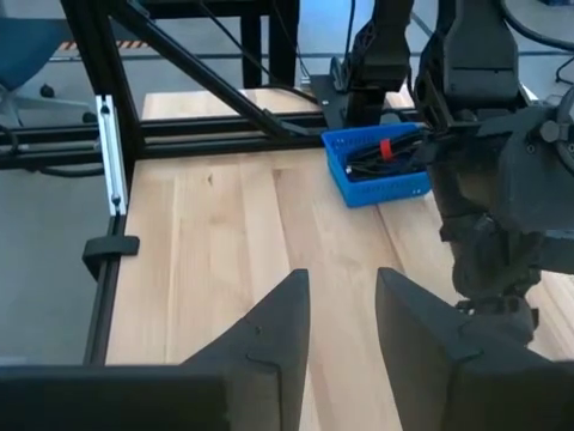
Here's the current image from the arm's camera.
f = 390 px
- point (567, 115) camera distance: 22.1 centimeters
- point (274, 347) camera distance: 6.2 centimeters
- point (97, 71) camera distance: 48.1 centimeters
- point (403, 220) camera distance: 52.0 centimeters
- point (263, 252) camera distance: 47.9 centimeters
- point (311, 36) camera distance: 284.4 centimeters
